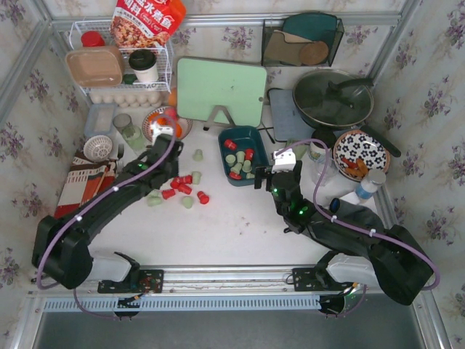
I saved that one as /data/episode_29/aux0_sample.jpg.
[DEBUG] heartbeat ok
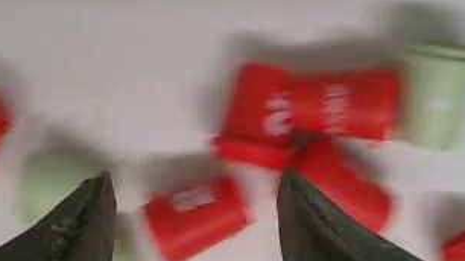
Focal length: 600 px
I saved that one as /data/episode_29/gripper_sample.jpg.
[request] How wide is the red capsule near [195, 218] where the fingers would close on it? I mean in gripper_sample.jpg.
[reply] 0.028 meters.
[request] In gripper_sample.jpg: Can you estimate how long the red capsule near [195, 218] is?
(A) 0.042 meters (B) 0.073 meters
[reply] A
